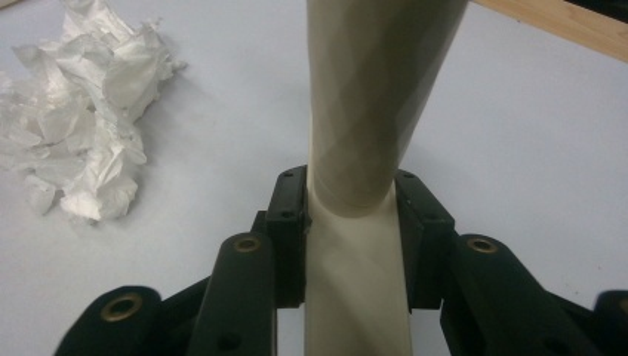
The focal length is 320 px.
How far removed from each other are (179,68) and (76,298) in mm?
165

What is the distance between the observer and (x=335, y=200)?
84 millimetres

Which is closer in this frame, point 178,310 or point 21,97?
point 178,310

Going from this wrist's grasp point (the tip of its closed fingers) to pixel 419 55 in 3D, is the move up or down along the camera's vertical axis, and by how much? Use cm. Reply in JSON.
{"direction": "up", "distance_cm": 2.5}

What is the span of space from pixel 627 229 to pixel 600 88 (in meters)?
0.12

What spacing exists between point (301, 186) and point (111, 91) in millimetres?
146

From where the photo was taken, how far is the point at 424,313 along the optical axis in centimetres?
16.6

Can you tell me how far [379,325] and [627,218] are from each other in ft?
0.70

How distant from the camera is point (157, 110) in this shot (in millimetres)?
221

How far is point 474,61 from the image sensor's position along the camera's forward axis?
25.6cm

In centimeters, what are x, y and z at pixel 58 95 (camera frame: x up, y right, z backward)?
(4.8, -15.1, -18.9)

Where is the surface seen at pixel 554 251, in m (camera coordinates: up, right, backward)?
(-0.042, 0.138, -0.182)

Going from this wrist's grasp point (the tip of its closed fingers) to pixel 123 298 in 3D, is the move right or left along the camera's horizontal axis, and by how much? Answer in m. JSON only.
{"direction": "left", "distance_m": 0.044}

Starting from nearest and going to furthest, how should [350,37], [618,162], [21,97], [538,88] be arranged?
[350,37]
[21,97]
[618,162]
[538,88]

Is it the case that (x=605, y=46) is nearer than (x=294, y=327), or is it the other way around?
(x=294, y=327)

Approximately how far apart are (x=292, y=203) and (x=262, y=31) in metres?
0.22

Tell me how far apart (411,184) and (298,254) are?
0.04m

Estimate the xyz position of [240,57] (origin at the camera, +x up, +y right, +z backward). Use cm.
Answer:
(9.4, -5.7, -25.0)

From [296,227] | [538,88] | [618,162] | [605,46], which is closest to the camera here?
[296,227]

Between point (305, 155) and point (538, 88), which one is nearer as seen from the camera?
point (305, 155)

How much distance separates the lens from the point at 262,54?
0.826 feet

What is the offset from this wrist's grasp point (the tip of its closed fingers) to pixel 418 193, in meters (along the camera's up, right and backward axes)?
(0.002, 0.020, 0.024)

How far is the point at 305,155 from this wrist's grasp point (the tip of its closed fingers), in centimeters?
9.9

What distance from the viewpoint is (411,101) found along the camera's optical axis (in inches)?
2.21

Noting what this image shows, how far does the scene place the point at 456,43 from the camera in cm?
26.7

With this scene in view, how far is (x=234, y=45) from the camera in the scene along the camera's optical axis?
0.26 metres

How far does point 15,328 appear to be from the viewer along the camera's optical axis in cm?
15.5
